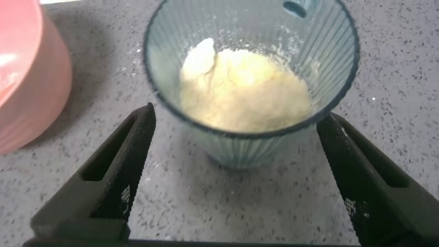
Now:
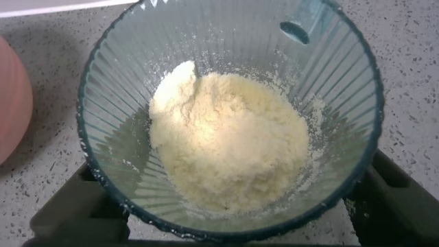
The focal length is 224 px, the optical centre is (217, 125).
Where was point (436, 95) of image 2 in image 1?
[423, 73]
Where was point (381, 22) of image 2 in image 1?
[376, 9]
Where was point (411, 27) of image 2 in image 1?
[403, 13]
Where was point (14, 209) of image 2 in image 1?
[58, 167]
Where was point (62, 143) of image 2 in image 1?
[95, 113]
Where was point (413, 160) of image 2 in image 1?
[400, 126]
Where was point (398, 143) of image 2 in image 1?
[387, 112]
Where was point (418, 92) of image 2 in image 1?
[407, 70]
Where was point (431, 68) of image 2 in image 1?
[419, 50]
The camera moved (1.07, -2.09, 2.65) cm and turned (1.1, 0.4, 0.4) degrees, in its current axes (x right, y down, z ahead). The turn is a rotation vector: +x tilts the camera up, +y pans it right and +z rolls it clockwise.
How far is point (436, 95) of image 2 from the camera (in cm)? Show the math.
Same point in image 1: (423, 73)
Lens distortion: small
Corrected for the turn = (423, 73) rotated by (-1.1, -0.4, -0.4) degrees = (419, 76)
Disparity in y = 76 - 95 = -19 px
Pixels from centre = 76 - 125 = -49 px
Depth = (focal length × move down - pixels from centre × move ahead) / disparity = (224 × (-2.09) - (-49) × 2.65) / (-19) = (-468.16 - (-129.85)) / (-19) = -338.31 / (-19) = 17.8 cm
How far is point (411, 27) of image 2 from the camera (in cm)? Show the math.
Same point in image 1: (403, 13)
Lens distortion: small
Corrected for the turn = (403, 13) rotated by (-1.1, -0.4, -0.4) degrees = (398, 18)
Disparity in x = 398 - 411 = -13 px
Pixels from centre = 398 - 217 = 181 px
Depth = (focal length × move right - pixels from centre × move ahead) / disparity = (224 × 1.07 - 181 × 2.65) / (-13) = (239.68 - 479.65) / (-13) = -239.97 / (-13) = 18.5 cm
